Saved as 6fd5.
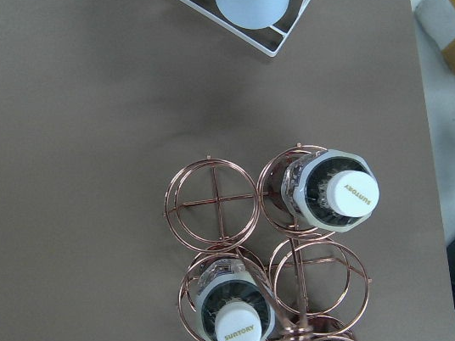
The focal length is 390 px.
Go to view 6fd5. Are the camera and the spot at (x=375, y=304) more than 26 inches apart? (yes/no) no
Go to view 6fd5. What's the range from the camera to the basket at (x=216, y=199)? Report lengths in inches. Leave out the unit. 18.9
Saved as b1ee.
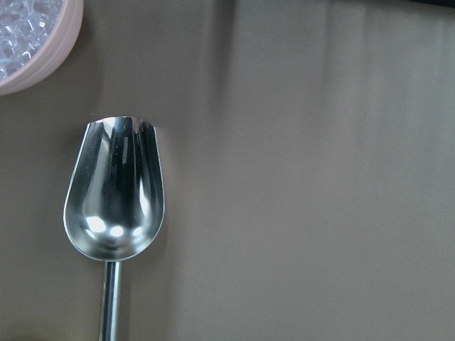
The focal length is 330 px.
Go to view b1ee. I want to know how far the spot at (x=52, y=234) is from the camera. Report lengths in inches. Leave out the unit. 14.2
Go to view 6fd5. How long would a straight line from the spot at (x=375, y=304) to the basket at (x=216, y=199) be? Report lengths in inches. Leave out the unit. 9.2
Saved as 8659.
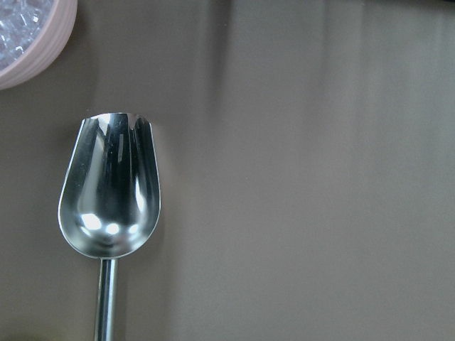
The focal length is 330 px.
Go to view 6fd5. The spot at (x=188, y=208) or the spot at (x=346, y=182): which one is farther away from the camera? spot at (x=188, y=208)
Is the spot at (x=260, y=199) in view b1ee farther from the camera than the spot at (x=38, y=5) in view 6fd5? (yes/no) no
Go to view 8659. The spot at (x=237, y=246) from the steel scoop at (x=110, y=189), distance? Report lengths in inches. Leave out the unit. 5.8
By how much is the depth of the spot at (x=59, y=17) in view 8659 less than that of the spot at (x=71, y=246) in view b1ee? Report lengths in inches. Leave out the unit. 3.5
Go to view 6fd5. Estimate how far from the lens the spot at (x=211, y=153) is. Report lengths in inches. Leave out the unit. 18.9
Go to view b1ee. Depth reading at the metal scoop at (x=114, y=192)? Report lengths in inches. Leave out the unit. 13.1
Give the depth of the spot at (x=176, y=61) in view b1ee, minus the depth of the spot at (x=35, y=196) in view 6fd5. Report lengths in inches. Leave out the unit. -4.7
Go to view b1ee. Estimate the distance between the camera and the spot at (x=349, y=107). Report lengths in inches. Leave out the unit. 14.3
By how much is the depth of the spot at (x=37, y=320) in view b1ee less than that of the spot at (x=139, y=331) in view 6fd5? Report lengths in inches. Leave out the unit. 4.4
